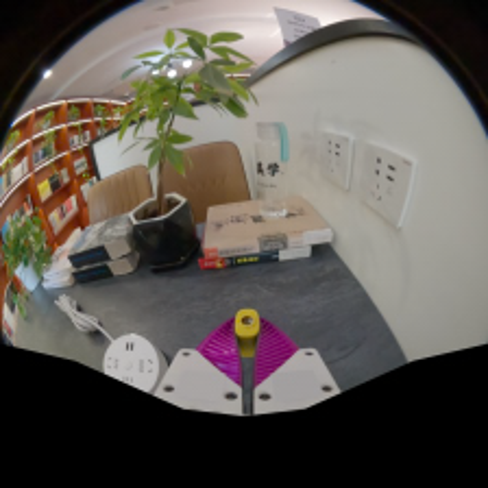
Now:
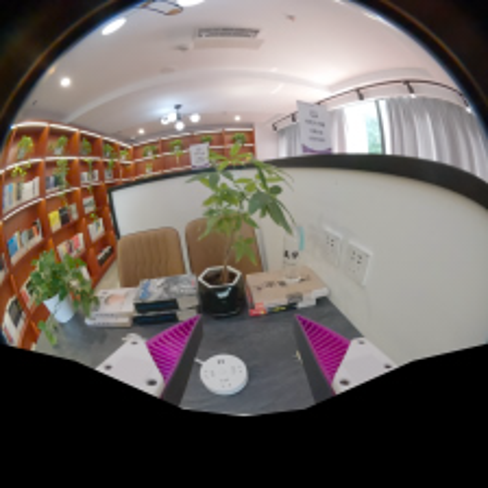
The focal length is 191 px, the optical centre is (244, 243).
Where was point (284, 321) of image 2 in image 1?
[251, 281]
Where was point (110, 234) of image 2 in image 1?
hidden
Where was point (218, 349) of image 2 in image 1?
[143, 323]
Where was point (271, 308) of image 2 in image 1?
[232, 258]
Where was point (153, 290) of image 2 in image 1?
[89, 237]
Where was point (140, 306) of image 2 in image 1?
[74, 258]
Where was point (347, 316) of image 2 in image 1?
[363, 283]
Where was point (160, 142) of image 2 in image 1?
hidden
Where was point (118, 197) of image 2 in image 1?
[99, 148]
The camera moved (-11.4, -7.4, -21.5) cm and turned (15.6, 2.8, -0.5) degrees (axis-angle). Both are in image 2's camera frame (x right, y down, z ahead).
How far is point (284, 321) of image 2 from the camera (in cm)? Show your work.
Same point in image 1: (251, 281)
Lens distortion: too large to triangulate
Depth by eye ≈ 50.2 cm
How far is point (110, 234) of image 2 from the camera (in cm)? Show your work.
Same point in image 1: hidden, so can't triangulate
Depth by eye ≈ 280.1 cm
